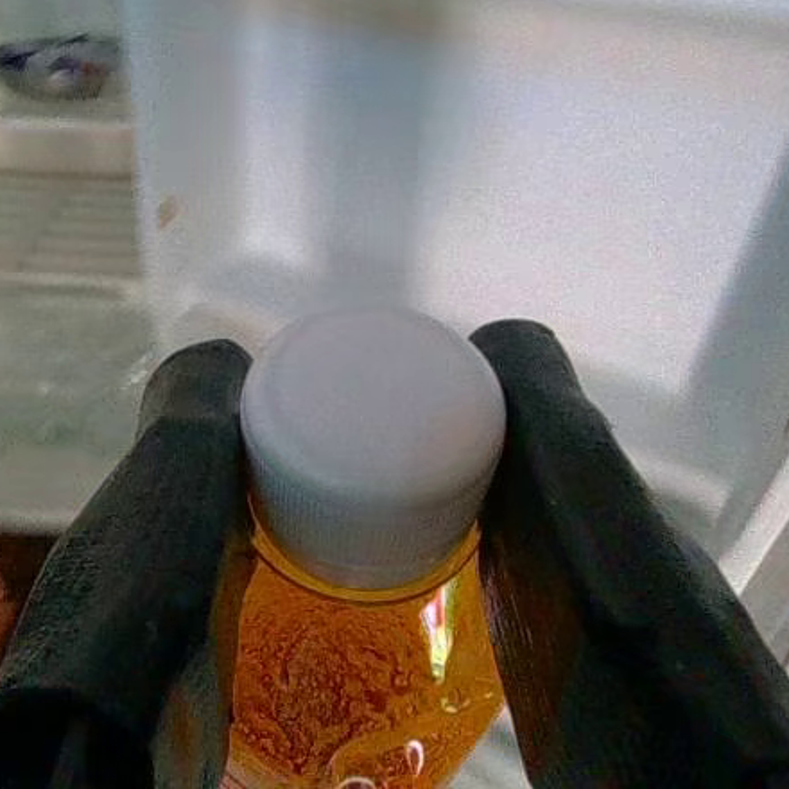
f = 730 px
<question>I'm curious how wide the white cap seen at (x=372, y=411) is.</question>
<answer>Around 1.0 in.</answer>
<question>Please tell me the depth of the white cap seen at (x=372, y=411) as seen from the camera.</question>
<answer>Around 2.9 in.</answer>
